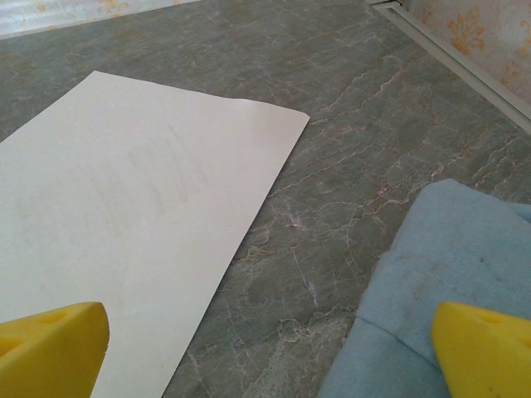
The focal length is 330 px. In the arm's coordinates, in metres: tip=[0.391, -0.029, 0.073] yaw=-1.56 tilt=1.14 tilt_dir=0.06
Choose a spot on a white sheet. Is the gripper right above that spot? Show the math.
White sheet: pixel (135, 184)
Spot straight below the gripper: (282, 363)
Error right in the image ≈ -0.092 m
Error up in the image ≈ 0.105 m
Image right, in the arm's axes = (cos(yaw), sin(yaw)) = (cos(-1.56), sin(-1.56)) = (0.011, -1.000)
Image up, in the arm's axes = (-sin(yaw), cos(yaw)) = (1.000, 0.011)
Move = error right × image right + error up × image up = -0.092 × (0.011, -1.000) + 0.105 × (1.000, 0.011) = (0.104, 0.093) m
Goal = tip + move = (0.391, -0.029) + (0.104, 0.093) = (0.495, 0.064) m
Distance to move = √(0.104² + 0.093²) = 0.140 m
Lined up (within 0.02 m)? 0.140 ≥ 0.02, so no
